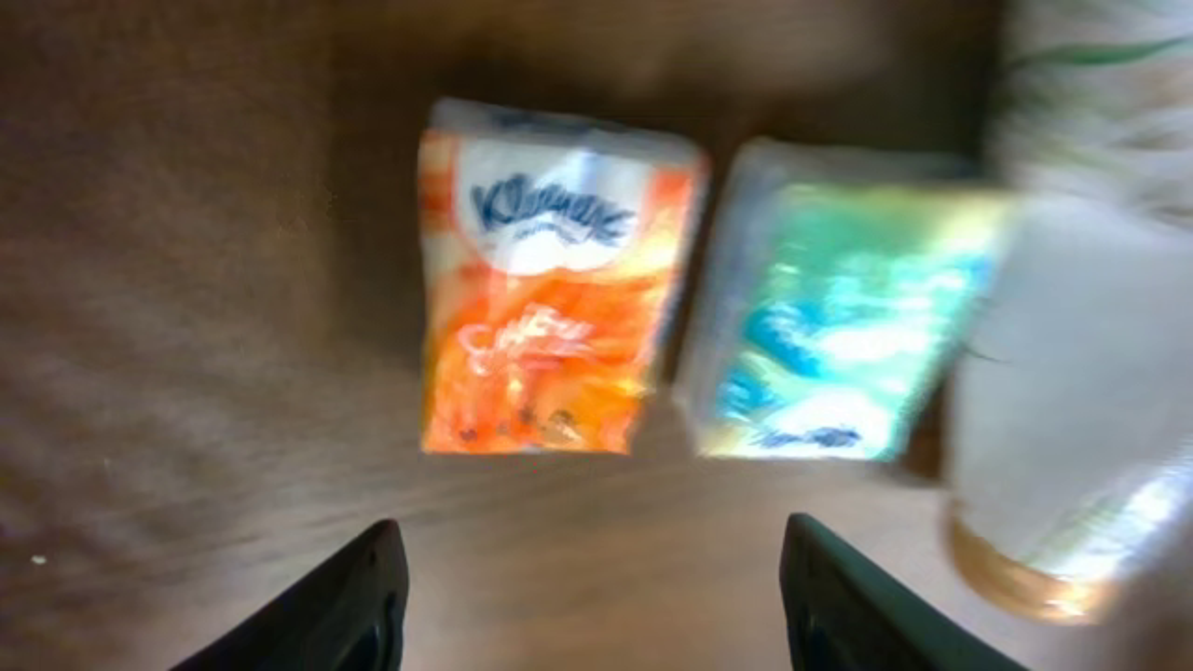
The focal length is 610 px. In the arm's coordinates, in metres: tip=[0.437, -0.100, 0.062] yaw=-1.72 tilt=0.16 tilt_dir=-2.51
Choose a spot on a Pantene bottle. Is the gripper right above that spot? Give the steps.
Pantene bottle: pixel (1070, 425)
Spot straight below the gripper: (572, 385)
Offset right in the image ≈ 0.112 m
Offset up in the image ≈ -0.010 m
Image right, in the arm's axes = (cos(yaw), sin(yaw)) = (cos(-1.72), sin(-1.72)) = (-0.149, -0.989)
Image up, in the arm's axes = (-sin(yaw), cos(yaw)) = (0.989, -0.149)
Move = offset right · image right + offset up · image up = 0.112 · (-0.149, -0.989) + (-0.010) · (0.989, -0.149) = (-0.027, -0.109) m
Target = tip + move = (0.437, -0.100) + (-0.027, -0.109) = (0.410, -0.209) m
Distance to move = √((-0.027)² + (-0.109)²) = 0.112 m
Lined up (within 0.02 m)? 0.112 ≥ 0.02, so no
